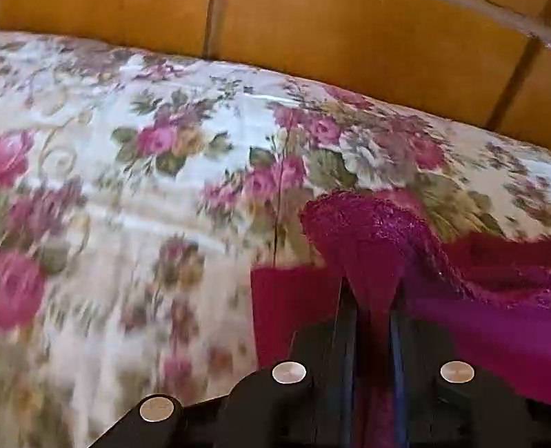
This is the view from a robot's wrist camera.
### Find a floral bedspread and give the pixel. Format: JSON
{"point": [27, 208]}

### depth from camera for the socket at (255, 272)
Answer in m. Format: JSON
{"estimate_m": null}

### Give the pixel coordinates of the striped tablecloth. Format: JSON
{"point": null}

